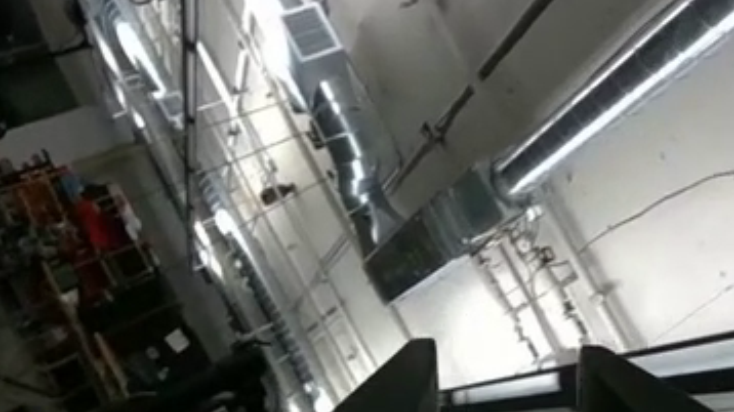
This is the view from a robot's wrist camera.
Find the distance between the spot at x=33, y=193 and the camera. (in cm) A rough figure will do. 445 cm.
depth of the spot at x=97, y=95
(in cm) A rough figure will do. Roughly 483 cm.
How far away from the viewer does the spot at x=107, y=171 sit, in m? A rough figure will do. 4.78 m, roughly.
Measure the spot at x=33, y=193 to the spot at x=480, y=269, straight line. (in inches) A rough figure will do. roughly 115 in
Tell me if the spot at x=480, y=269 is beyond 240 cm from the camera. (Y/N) Y
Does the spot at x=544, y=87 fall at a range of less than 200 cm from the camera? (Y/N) N
